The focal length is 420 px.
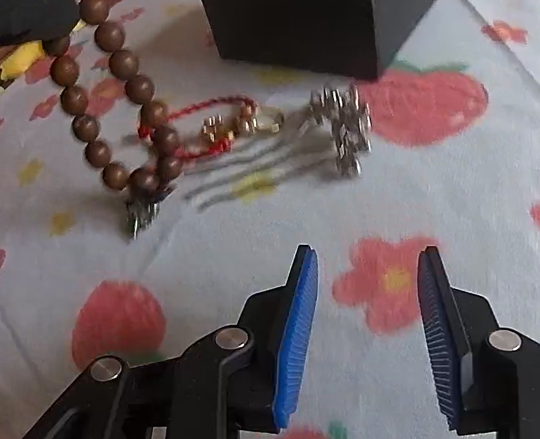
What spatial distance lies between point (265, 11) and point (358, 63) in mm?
67

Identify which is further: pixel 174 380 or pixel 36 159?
pixel 36 159

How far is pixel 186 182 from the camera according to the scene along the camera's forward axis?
215mm

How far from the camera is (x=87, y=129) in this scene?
16.6 cm

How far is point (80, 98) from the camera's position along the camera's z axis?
0.483 feet

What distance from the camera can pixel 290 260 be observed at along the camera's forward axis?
0.558ft

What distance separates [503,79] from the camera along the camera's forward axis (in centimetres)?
20.6

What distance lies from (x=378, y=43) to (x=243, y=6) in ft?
0.30

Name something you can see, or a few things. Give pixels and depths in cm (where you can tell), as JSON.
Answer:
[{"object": "silver hair clip", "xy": [343, 130], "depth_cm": 20.1}, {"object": "red cord bracelet", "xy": [213, 126]}]

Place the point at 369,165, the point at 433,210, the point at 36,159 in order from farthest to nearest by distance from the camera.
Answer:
the point at 36,159 → the point at 369,165 → the point at 433,210

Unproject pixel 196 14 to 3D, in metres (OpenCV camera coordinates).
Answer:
(-0.078, -0.188, 0.362)

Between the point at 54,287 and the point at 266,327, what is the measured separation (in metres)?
0.15

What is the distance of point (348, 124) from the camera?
0.20 metres

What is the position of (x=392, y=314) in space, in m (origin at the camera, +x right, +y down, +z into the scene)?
(0.042, 0.035, 0.144)

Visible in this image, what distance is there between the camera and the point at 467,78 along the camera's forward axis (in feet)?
0.70

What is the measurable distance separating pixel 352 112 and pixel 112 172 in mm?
121

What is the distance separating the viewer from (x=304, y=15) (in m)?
0.22

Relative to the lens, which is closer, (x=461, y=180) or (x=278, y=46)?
(x=461, y=180)
